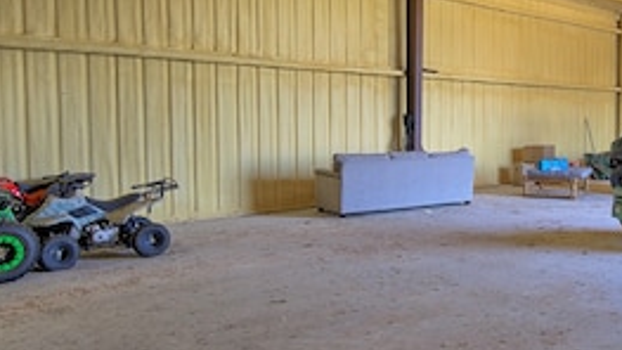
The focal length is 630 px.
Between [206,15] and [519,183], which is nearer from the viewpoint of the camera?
[206,15]

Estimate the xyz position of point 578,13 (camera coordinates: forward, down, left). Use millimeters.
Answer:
(14131, -3959, -6467)

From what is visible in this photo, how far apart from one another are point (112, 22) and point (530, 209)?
20.8ft

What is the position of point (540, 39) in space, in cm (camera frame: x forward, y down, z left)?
(1357, -313, -525)

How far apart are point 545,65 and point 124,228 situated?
33.6ft

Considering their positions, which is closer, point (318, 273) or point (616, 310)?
point (616, 310)

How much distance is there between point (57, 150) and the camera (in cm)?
848

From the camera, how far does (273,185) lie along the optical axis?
33.2 feet

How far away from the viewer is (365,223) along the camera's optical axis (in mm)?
8620

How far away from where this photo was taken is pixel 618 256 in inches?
226

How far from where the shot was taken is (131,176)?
8.96 meters

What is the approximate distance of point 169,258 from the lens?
6861mm

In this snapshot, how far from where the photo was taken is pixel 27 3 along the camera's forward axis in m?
8.23

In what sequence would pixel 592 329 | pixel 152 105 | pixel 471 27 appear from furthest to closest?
pixel 471 27
pixel 152 105
pixel 592 329

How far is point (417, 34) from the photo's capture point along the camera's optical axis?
1085cm

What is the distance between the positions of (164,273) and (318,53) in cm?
514

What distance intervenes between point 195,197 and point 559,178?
626 cm

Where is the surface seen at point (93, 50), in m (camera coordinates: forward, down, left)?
(8.54, -1.52, 2.47)

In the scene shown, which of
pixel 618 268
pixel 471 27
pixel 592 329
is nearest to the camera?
pixel 592 329

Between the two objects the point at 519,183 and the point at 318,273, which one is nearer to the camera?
the point at 318,273

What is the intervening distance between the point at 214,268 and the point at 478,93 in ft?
26.9

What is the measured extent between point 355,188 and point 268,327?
16.7ft

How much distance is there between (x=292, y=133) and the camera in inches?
403
